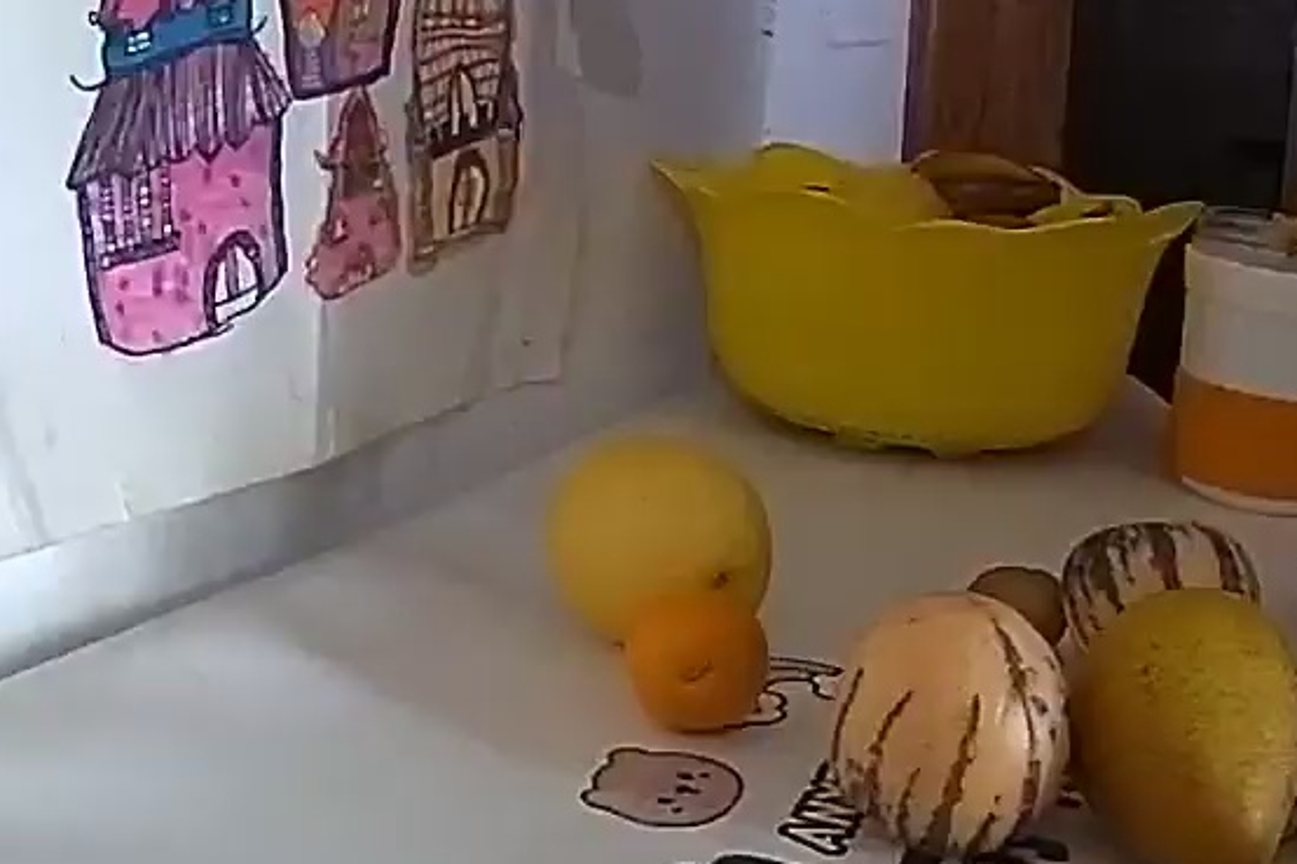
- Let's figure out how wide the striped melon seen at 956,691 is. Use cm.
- Looks like 4.6 centimeters.
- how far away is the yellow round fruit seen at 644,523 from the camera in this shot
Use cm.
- It's about 42.0 centimeters away.
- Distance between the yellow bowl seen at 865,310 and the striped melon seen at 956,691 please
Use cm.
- About 30.3 centimeters apart.
